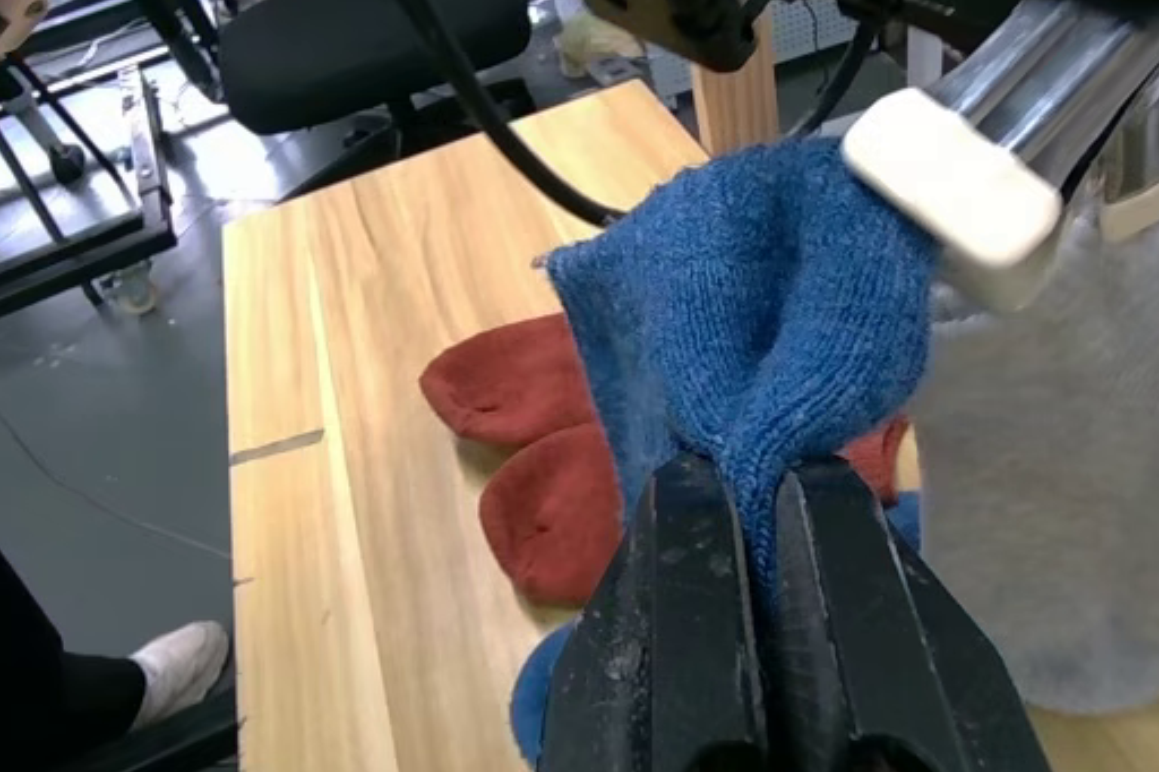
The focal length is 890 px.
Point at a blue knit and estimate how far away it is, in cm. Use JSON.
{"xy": [750, 311], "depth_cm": 10.2}
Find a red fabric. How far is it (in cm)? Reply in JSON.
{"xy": [505, 388], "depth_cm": 41.1}
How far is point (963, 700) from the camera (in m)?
0.062
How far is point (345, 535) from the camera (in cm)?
38.1
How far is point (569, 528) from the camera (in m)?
0.353
